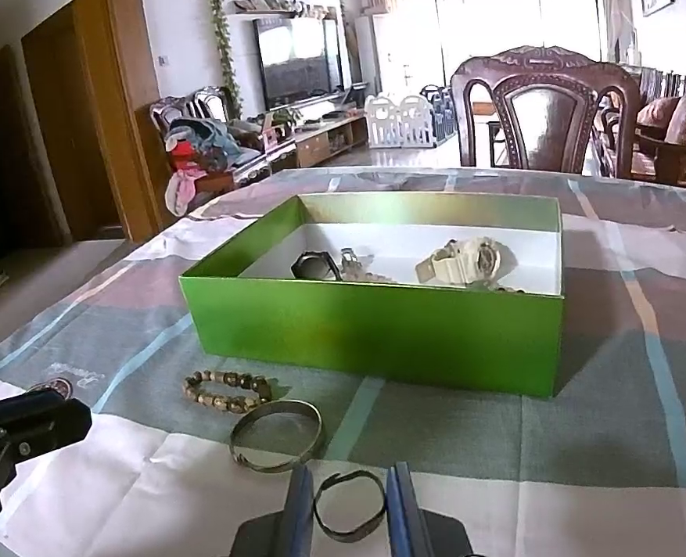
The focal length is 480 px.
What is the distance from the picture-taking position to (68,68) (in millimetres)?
3126

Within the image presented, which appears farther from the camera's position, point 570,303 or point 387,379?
point 570,303

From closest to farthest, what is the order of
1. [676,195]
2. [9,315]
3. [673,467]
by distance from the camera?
[673,467] < [676,195] < [9,315]

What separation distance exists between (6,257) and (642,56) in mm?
6715

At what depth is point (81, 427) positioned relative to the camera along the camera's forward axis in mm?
177

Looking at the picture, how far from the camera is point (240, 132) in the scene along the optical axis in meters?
3.530

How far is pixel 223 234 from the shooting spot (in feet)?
2.196

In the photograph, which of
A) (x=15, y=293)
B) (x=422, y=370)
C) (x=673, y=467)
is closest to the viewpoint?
(x=673, y=467)

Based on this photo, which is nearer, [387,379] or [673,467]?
[673,467]

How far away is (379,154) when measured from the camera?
15.727ft

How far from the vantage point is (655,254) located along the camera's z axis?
1.425 feet

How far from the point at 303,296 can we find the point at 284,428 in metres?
0.086

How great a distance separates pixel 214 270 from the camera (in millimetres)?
395

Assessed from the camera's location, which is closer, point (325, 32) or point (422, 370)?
point (422, 370)

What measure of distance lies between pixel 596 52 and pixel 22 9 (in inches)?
235.34

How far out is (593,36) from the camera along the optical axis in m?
4.725

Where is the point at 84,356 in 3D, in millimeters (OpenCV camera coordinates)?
(-254, 68, 420)

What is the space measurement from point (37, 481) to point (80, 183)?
403.6 cm

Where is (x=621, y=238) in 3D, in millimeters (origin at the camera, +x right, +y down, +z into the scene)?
(308, -56, 473)

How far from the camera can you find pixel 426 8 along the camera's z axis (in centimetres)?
533.0

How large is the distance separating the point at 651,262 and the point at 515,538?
14.24 inches

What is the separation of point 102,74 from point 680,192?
11.155ft

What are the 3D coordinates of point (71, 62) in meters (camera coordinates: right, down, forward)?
(-2.101, -1.785, 3.091)
